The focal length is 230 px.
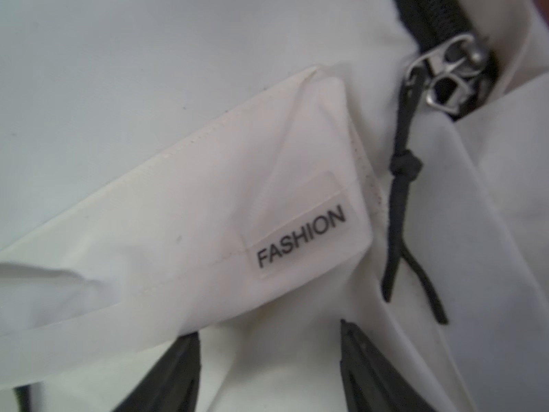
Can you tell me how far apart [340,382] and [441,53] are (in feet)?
0.444

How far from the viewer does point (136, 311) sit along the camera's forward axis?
0.101 m

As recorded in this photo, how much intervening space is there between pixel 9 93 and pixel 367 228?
0.605 feet

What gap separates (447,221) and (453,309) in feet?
0.113

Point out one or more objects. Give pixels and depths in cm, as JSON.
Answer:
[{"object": "metal slider", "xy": [447, 82], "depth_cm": 9.3}]

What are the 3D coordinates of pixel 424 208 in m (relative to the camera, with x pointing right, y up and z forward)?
(0.063, -0.001, 0.104)

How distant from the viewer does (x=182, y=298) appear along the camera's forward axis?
0.331ft

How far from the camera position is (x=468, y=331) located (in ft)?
0.336

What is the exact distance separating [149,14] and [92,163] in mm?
72

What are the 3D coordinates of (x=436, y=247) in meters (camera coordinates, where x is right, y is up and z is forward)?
(0.067, -0.016, 0.103)

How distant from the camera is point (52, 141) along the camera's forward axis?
0.105 metres

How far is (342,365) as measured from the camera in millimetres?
98

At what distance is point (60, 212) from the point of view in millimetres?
104

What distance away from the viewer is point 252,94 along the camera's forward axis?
102 mm

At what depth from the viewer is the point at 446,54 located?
92mm
